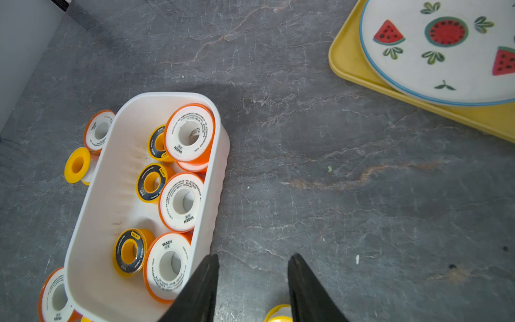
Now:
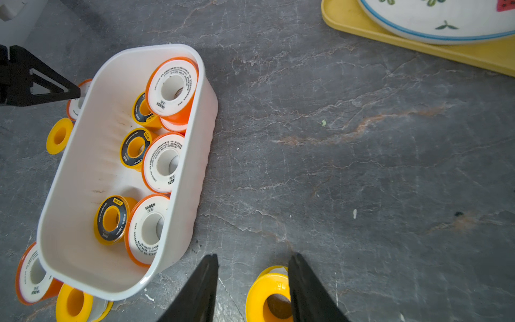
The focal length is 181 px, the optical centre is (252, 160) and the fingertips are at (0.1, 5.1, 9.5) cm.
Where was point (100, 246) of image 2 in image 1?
[119, 277]
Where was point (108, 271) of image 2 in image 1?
[128, 304]
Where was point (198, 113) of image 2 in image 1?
[215, 163]
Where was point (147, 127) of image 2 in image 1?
[162, 162]
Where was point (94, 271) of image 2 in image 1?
[116, 306]
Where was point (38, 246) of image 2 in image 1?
[65, 277]
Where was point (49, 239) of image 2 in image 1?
[75, 271]
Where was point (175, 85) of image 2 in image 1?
[190, 128]
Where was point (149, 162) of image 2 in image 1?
[165, 199]
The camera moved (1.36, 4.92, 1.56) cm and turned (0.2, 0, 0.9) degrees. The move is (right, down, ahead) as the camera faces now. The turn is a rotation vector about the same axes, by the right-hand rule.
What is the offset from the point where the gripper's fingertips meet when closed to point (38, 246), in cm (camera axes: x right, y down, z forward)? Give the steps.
In image 1: (65, 277)
Lens distortion: small, but non-square pixels can throw off triangulation
Depth ≈ 18.4 cm
Right of the camera ≈ -21.8 cm
Down from the camera ≈ 8.2 cm
From the fingertips = (right, down, depth) - fingertips = (-21.8, 8.2, 18.4) - (0.1, 5.1, 9.5) = (-21.9, 3.1, 8.9) cm
Would closing now pinch that exact spot? no
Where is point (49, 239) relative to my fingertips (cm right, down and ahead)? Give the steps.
In image 1: (75, 271)
Lens distortion: small, but non-square pixels can throw off triangulation
Depth ≈ 19.2 cm
Right of the camera ≈ -21.6 cm
Down from the camera ≈ 7.9 cm
From the fingertips = (right, down, depth) - fingertips = (-21.6, 7.9, 19.2) - (0.1, 5.1, 9.5) = (-21.7, 2.8, 9.7) cm
Would closing now pinch that exact spot? no
